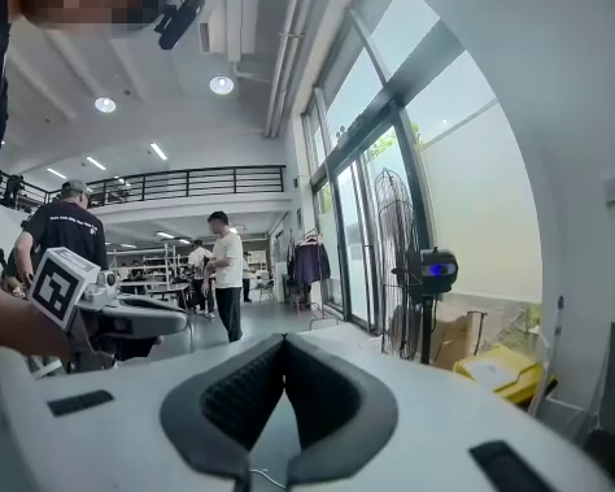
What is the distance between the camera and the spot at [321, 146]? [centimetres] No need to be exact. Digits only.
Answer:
367
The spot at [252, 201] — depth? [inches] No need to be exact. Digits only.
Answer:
182
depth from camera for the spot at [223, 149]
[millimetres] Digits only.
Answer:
4676
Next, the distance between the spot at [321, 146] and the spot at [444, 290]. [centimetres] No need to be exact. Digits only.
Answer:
374
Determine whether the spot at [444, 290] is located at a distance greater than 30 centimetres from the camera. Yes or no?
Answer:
Yes.
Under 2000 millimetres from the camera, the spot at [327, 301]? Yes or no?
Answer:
No.
